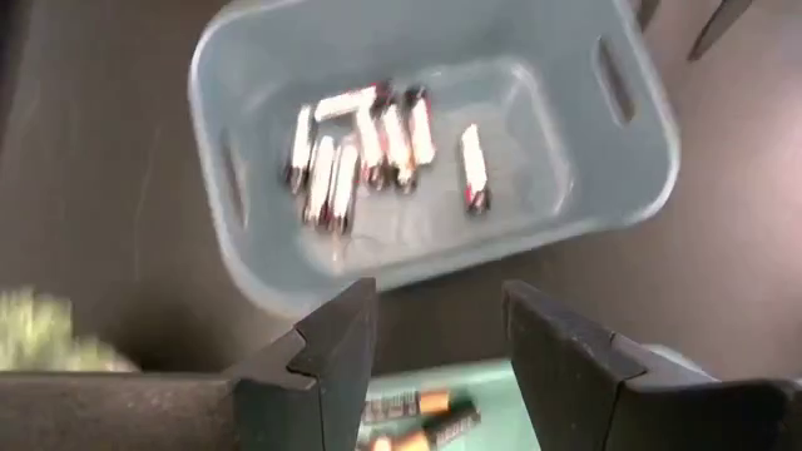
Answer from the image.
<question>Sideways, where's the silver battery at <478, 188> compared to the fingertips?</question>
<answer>right: 3.2 centimetres</answer>
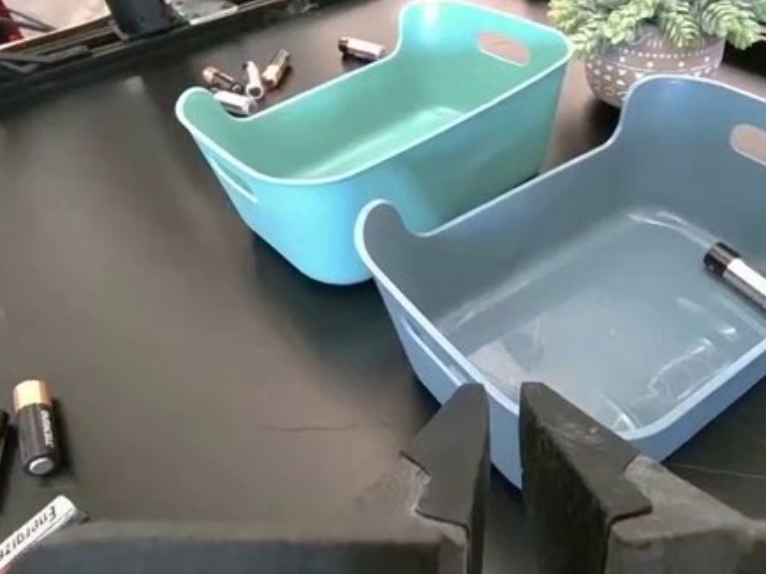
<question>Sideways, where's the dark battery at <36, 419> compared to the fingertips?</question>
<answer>left: 19.1 centimetres</answer>
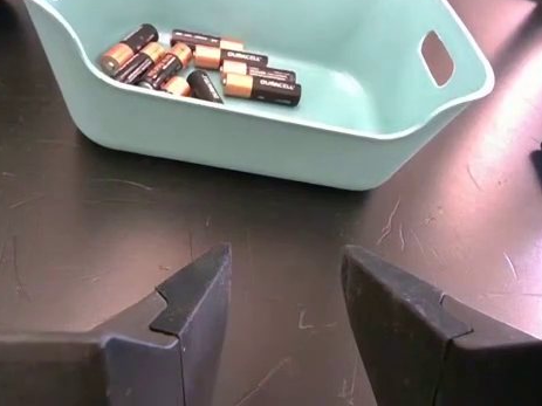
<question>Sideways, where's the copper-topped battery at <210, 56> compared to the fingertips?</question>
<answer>left: 4.2 centimetres</answer>
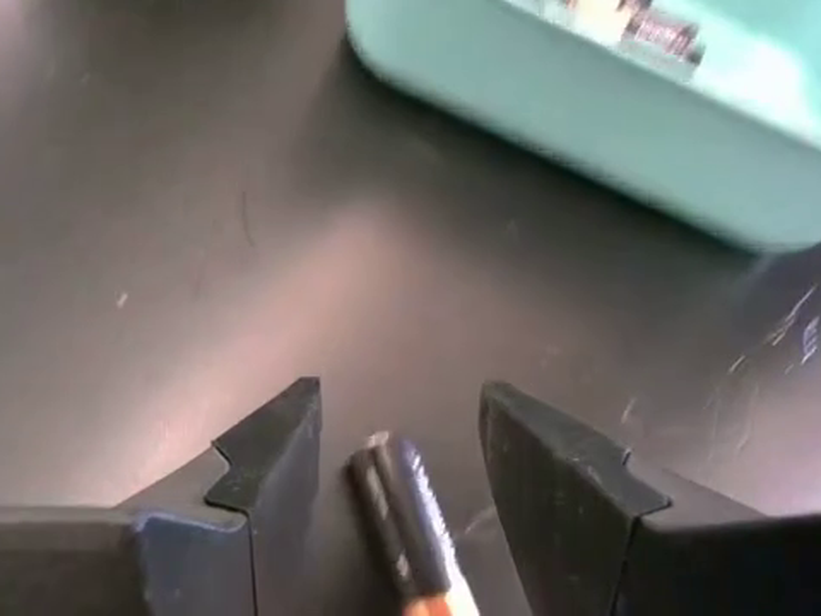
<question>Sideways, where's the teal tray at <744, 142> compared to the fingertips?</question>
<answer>right: 11.2 centimetres</answer>
